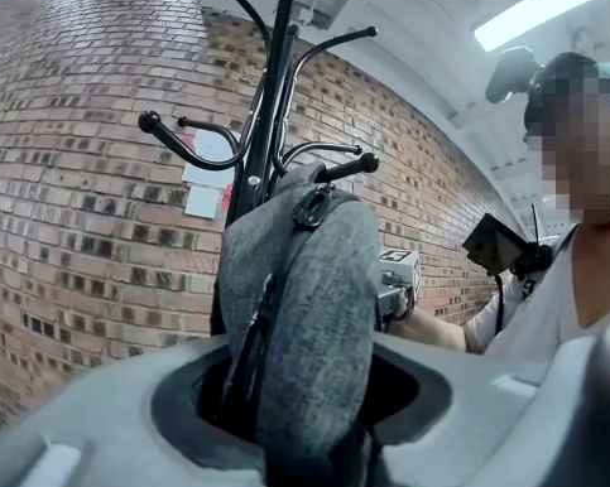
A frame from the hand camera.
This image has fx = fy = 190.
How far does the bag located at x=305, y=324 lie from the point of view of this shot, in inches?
2.7
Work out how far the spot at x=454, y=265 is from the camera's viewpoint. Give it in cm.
107.1
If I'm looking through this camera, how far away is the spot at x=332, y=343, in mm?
69
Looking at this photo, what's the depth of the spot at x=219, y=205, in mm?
529
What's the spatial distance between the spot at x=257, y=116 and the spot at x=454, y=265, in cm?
139.4
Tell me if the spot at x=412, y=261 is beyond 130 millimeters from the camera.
yep
